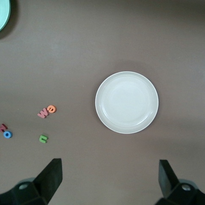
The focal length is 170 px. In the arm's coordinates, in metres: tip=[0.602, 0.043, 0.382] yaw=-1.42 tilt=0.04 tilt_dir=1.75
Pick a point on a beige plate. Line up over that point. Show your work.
Beige plate: at (127, 102)
Where the gripper would land: (122, 107)
Gap right in the picture ≈ 0.014 m
Gap up in the picture ≈ 0.018 m
Picture right, in the arm's axes = (cos(yaw), sin(yaw)) = (cos(-1.42), sin(-1.42)) = (0.150, -0.989)
Picture up, in the arm's axes = (-sin(yaw), cos(yaw)) = (0.989, 0.150)
Move = gap right × picture right + gap up × picture up = 0.014 × (0.150, -0.989) + 0.018 × (0.989, 0.150) = (0.020, -0.011) m
New position = tip + move = (0.602, 0.043) + (0.020, -0.011) = (0.622, 0.032) m
Length of the move = √(0.020² + (-0.011)²) = 0.023 m
Lined up to begin with (within 0.02 m)? 0.023 ≥ 0.02, so no
